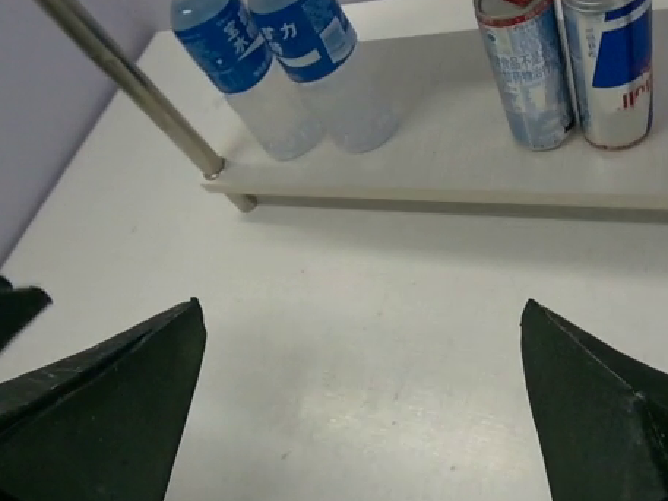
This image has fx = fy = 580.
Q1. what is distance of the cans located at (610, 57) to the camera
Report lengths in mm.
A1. 349 mm

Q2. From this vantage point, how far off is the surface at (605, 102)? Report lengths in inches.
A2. 15.1 in

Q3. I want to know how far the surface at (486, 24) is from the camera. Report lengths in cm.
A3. 36.6 cm

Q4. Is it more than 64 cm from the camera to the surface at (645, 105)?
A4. no

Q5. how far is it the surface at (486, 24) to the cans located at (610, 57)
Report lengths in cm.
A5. 8.2 cm

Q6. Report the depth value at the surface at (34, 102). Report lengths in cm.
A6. 87.0 cm

